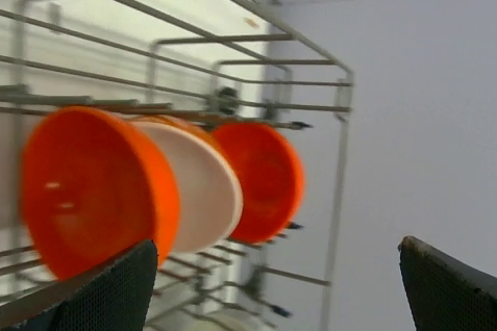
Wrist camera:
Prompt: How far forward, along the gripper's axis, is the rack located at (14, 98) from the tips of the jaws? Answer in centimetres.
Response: Estimated 12.1 centimetres.

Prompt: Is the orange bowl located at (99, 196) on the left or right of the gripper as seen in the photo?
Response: Left.

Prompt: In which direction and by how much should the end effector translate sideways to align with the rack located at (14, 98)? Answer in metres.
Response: About 0.165 metres left.

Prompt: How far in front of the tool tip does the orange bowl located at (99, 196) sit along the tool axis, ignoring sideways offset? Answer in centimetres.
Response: 8.0 centimetres in the pointing direction.

